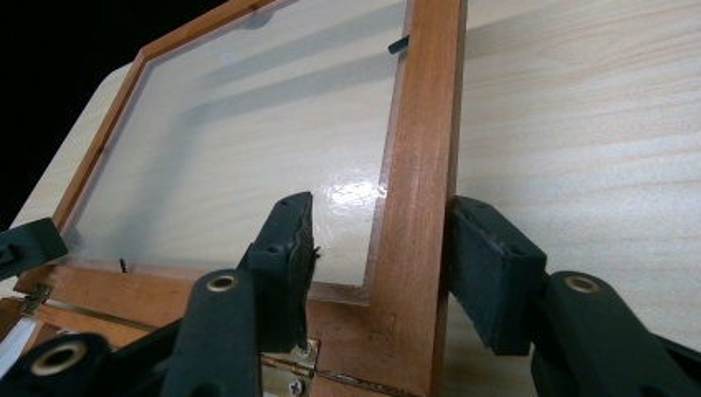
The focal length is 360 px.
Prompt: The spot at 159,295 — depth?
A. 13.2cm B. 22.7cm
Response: A

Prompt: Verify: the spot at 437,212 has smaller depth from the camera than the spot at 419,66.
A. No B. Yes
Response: B

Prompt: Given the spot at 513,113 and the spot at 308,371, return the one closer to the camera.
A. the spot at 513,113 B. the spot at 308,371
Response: B

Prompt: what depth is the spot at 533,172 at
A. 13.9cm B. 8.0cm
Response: A

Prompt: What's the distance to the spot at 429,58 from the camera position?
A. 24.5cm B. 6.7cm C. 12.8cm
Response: C

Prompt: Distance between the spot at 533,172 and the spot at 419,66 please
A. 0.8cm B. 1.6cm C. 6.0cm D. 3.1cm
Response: C

